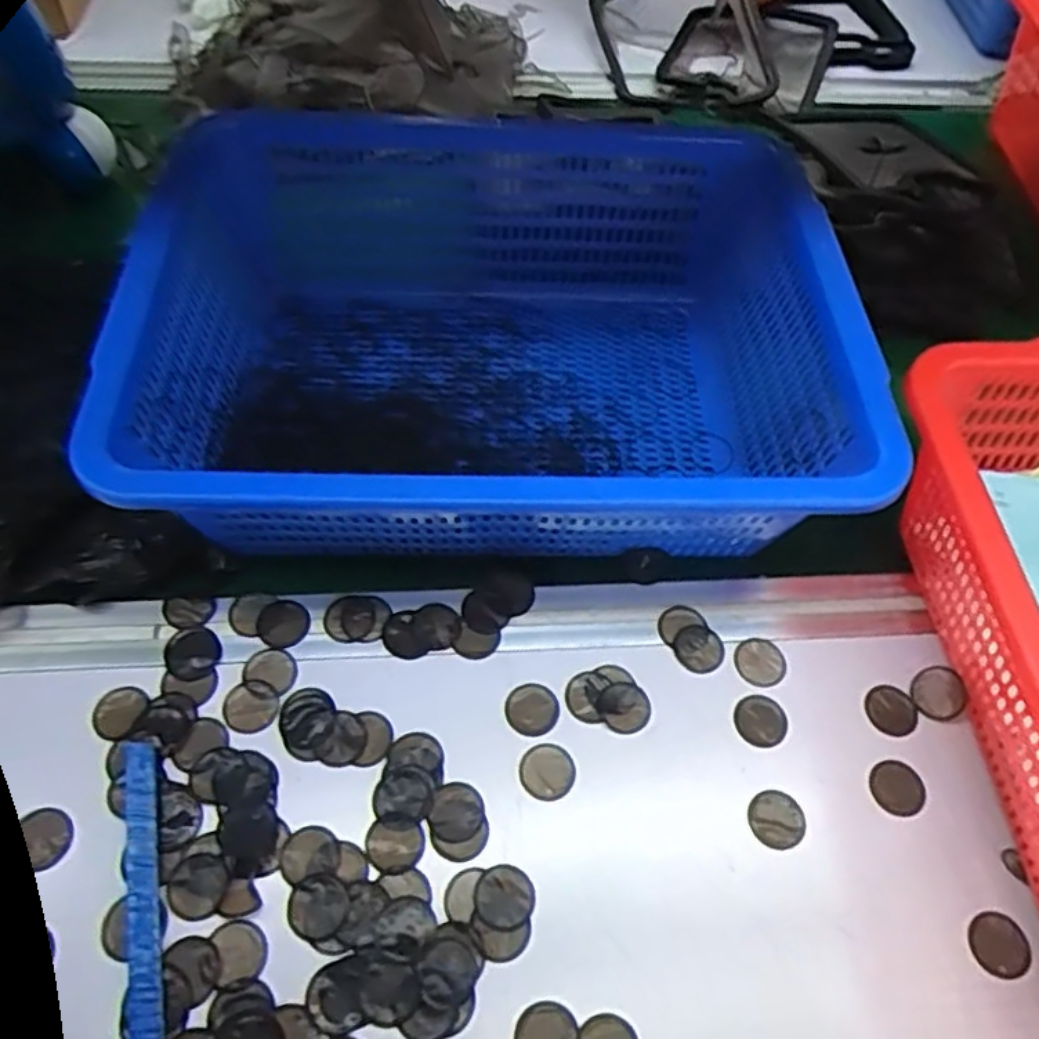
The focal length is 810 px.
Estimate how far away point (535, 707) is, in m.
0.425
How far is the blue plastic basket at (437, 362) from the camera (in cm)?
48.5
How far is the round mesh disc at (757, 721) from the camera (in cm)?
43.0
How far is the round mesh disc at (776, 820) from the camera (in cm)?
40.5
